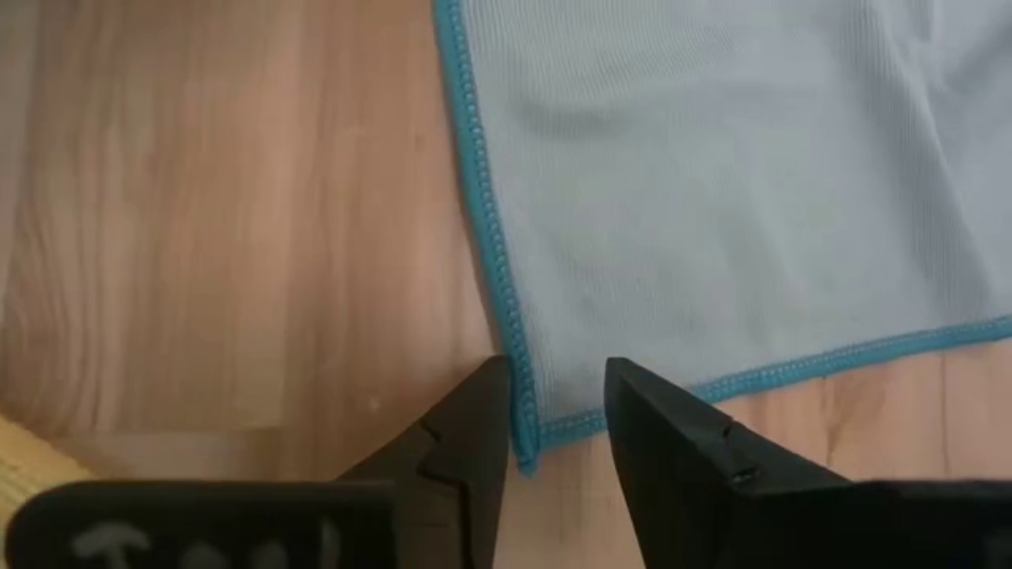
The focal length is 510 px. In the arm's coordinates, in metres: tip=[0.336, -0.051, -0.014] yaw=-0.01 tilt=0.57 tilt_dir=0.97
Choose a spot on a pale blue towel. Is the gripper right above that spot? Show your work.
Pale blue towel: at (736, 155)
Going straight down, the gripper lands at: (552, 374)
Error right in the image ≈ 0.053 m
Error up in the image ≈ 0.056 m
Image right, in the arm's axes = (cos(yaw), sin(yaw)) = (cos(-0.01), sin(-0.01)) = (1.000, -0.010)
Image up, in the arm's axes = (-sin(yaw), cos(yaw)) = (0.010, 1.000)
Move = error right * image right + error up * image up = 0.053 * (1.000, -0.010) + 0.056 * (0.010, 1.000) = (0.054, 0.055) m
Goal = tip + move = (0.336, -0.051) + (0.054, 0.055) = (0.390, 0.004) m
Length of the move = sqrt(0.054^2 + 0.055^2) = 0.077 m
Lined up (within 0.02 m)? 0.077 >= 0.02, so no
